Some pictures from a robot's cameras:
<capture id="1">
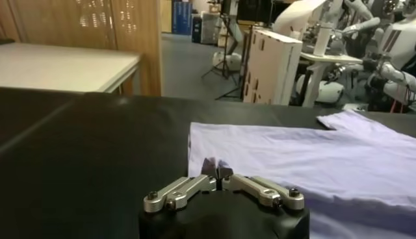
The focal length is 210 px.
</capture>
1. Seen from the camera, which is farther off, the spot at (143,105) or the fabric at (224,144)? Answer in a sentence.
Checking the spot at (143,105) against the fabric at (224,144), the farther from the camera turns out to be the spot at (143,105).
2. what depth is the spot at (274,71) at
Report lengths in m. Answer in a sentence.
Relative to the camera, the spot at (274,71) sits at a depth of 1.317 m.
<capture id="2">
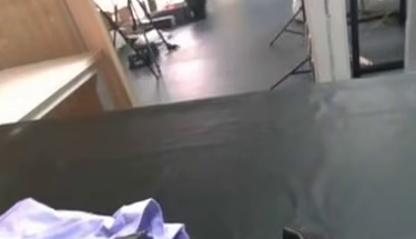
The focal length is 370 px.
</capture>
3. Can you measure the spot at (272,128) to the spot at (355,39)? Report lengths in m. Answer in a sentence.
The spot at (272,128) and the spot at (355,39) sit about 2.088 m from each other.
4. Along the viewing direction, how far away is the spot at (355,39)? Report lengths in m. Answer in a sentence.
The estimated depth of the spot at (355,39) from the camera is 2.401 m.
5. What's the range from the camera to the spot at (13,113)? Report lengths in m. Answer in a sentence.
Relative to the camera, the spot at (13,113) sits at a depth of 0.984 m.
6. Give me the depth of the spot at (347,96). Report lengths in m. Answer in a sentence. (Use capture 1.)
The distance between the lens and the spot at (347,96) is 2.928 m.
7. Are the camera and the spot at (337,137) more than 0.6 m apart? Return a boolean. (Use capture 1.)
false
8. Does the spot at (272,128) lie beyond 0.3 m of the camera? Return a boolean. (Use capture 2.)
true
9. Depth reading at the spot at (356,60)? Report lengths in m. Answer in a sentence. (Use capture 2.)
Seen from the camera, the spot at (356,60) lies at a depth of 2.403 m.
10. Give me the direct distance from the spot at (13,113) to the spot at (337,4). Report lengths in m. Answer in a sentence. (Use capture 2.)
distance from the spot at (13,113) to the spot at (337,4) is roughly 1.047 m
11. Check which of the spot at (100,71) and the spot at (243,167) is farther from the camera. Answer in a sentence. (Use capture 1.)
Of the two, the spot at (100,71) and the spot at (243,167), the farther is the spot at (100,71).
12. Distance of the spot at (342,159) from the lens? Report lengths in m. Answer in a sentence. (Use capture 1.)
The photo places the spot at (342,159) at a depth of 0.400 m.
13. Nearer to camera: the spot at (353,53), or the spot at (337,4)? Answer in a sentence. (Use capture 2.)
Looking at the spot at (353,53) and the spot at (337,4), the camera sits closer to the spot at (337,4).
